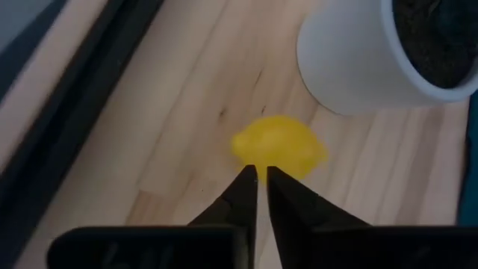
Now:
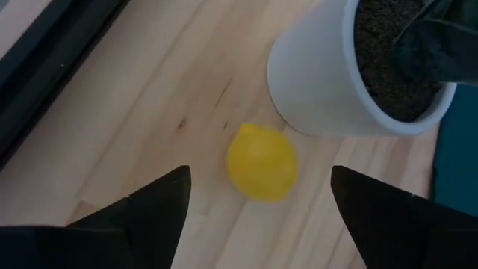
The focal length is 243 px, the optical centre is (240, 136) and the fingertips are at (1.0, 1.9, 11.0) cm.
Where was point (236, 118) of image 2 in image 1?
[272, 103]
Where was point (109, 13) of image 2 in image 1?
[151, 13]
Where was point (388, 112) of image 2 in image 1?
[427, 79]
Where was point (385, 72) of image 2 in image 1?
[422, 40]
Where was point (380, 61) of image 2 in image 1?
[418, 31]
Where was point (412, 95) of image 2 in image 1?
[451, 62]
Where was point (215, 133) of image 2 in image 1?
[254, 118]
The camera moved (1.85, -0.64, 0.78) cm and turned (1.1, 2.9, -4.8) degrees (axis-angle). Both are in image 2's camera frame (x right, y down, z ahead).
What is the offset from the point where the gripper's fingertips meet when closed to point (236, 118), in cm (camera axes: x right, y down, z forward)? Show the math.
In image 1: (272, 103)
Lens distortion: small
Without the rotation = (272, 103) rotated by (-1.1, -2.9, 4.8) degrees = (262, 110)
Disparity in x = 262 - 236 = 26 px
Pixels from centre = 262 - 240 = 22 px
Depth = (focal length * move right - pixels from centre * move ahead) / disparity = (243 * 1.85 - 22 * 0.78) / 26 = (449.55 - 17.16) / 26 = 432.39 / 26 = 16.6 cm
Right of the camera = (x - centre x) * depth / focal length = (236 - 240) * 16.6 / 243 = -0.3 cm
Down from the camera = (y - centre y) * depth / focal length = (118 - 136) * 16.6 / 243 = -1.2 cm
From the fingertips = (right, down, depth) - fingertips = (-0.3, -1.2, 16.6) - (1.0, 1.9, 11.0) = (-1.3, -3.1, 5.6) cm
Between the fingers? no
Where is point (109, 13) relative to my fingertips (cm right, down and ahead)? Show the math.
In image 1: (151, 13)
Lens distortion: small
Without the rotation = (151, 13) rotated by (-1.1, -2.9, 4.8) degrees = (148, 9)
Disparity in x = 148 - 109 = 39 px
Pixels from centre = 148 - 240 = -92 px
Depth = (focal length * move right - pixels from centre * move ahead) / disparity = (243 * 1.85 - (-92) * 0.78) / 39 = (449.55 - (-71.76)) / 39 = 521.31 / 39 = 13.4 cm
Right of the camera = (x - centre x) * depth / focal length = (109 - 240) * 13.4 / 243 = -7.2 cm
Down from the camera = (y - centre y) * depth / focal length = (13 - 136) * 13.4 / 243 = -6.8 cm
From the fingertips = (right, down, depth) - fingertips = (-7.2, -6.8, 13.4) - (1.0, 1.9, 11.0) = (-8.2, -8.7, 2.4) cm
Between the fingers? no
